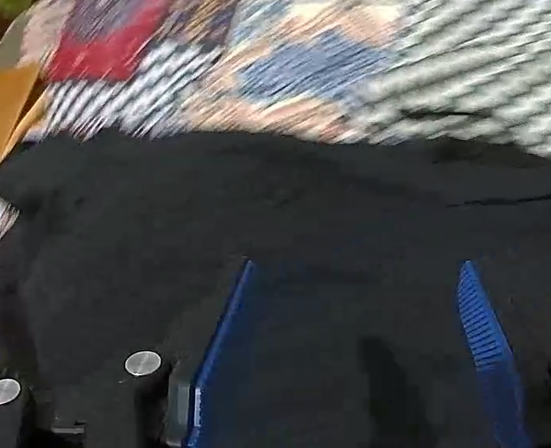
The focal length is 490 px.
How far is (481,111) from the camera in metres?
0.35

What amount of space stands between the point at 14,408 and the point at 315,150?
28.1 centimetres

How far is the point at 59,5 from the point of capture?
0.99m

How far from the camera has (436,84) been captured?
37.2cm

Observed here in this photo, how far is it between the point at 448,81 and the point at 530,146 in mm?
90

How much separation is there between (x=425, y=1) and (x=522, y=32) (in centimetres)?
9.8

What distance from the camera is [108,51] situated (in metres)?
0.53

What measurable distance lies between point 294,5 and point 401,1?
0.369 ft

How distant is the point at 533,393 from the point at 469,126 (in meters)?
0.31

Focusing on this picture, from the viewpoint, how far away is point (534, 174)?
285 mm

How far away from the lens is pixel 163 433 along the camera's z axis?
0.07 metres

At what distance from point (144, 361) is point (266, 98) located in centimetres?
37.9

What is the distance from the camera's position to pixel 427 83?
37.6 centimetres

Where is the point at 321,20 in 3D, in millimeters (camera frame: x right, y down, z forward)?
(42, -198, 447)

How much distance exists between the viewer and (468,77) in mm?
366

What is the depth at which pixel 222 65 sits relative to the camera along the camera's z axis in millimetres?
476

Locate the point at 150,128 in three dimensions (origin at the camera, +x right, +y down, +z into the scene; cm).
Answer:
(-13.0, -9.4, 48.4)

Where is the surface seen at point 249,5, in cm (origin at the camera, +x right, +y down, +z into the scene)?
(-3.3, -23.2, 48.9)
